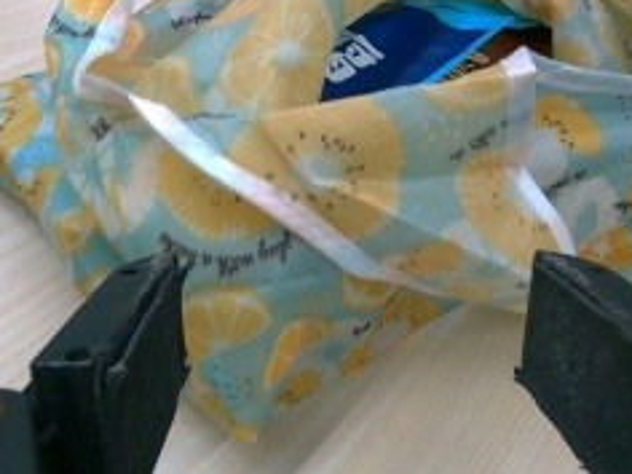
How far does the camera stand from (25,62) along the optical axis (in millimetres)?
344

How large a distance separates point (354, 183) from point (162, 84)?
8.0 cm

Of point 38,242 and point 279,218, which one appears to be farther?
point 38,242

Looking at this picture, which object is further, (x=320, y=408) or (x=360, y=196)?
(x=320, y=408)

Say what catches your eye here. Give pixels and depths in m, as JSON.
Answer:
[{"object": "bag", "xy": [333, 183], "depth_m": 0.153}]

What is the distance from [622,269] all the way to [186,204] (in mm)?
198

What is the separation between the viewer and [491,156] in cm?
16.5

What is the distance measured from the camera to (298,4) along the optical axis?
0.201 meters

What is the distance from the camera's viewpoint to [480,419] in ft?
0.724

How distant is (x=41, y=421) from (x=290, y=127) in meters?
0.103

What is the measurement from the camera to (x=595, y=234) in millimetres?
258

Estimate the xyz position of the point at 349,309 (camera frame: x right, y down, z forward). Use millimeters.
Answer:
(10, 23, 181)

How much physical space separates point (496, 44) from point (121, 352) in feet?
0.840

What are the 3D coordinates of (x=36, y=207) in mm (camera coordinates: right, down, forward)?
(-105, -11, 216)

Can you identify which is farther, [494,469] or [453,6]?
[453,6]

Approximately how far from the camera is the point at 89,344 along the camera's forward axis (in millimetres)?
71

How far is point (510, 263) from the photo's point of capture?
0.530ft

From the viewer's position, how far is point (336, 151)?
15.2 cm
